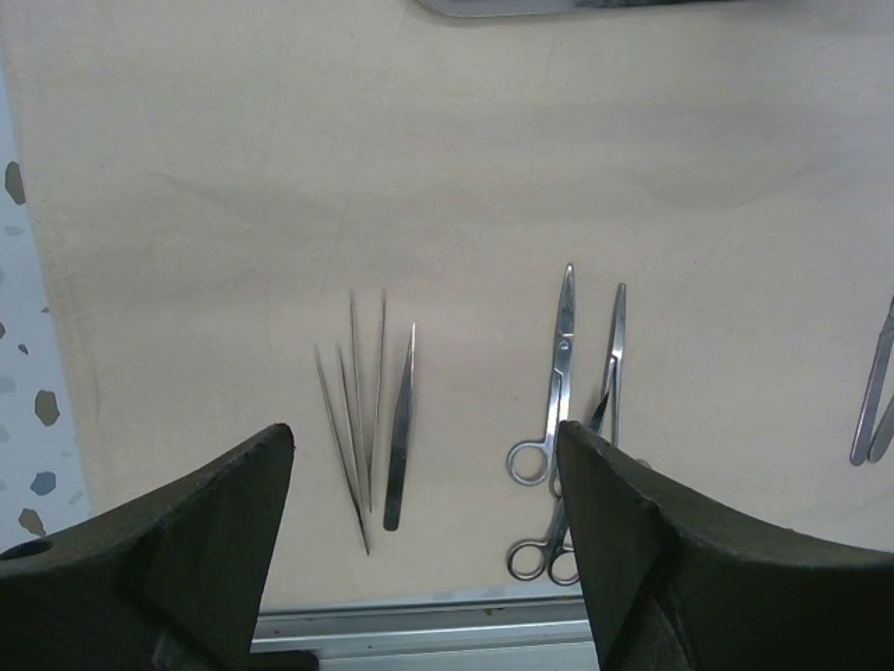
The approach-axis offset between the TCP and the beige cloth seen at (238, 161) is 6.9 inches.
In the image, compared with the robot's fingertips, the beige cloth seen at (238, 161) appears higher.
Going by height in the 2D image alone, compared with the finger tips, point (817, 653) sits lower.
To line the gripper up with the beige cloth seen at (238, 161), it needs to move 4.1 inches to the left.
